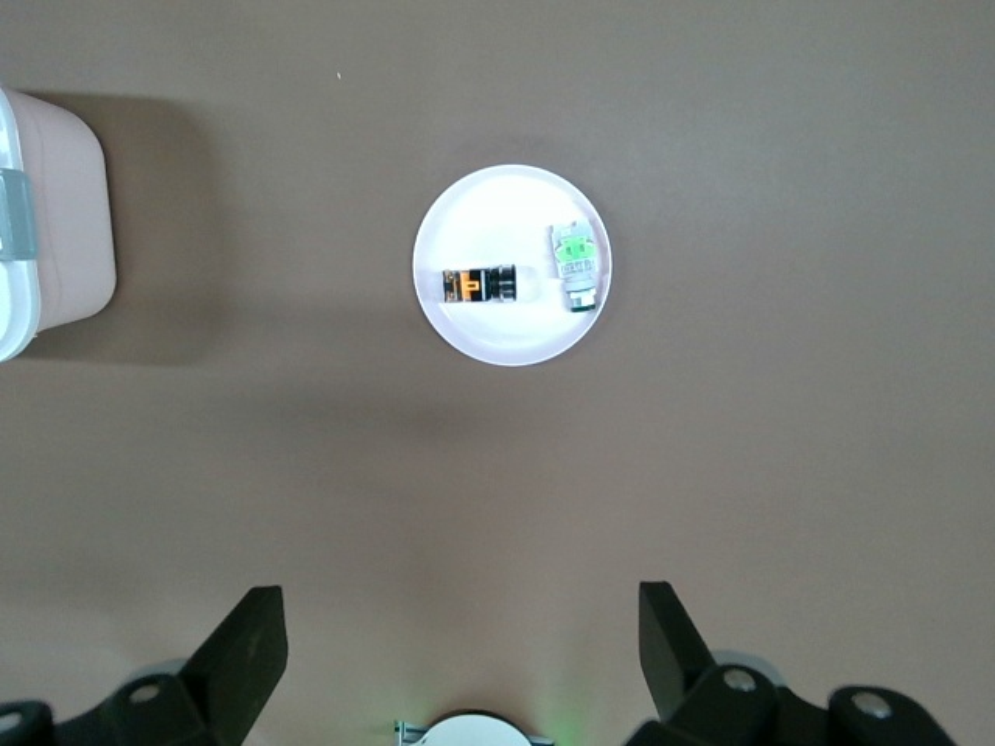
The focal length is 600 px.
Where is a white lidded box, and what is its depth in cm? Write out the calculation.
Position in the image: (44, 218)
Edge pixels: (58, 106), (58, 325)
Size in pixels = 325 - 106 = 219 px
Physical size ≈ 18.9 cm
Depth = focal length * physical size / size in pixels = 600 * 18.9 / 219 = 51.8 cm
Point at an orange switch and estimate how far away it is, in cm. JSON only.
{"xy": [479, 286], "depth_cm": 54.6}
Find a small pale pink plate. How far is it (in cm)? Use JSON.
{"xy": [501, 336], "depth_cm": 58.4}
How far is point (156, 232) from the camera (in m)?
0.59
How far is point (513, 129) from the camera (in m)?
0.55
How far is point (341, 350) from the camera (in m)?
0.60
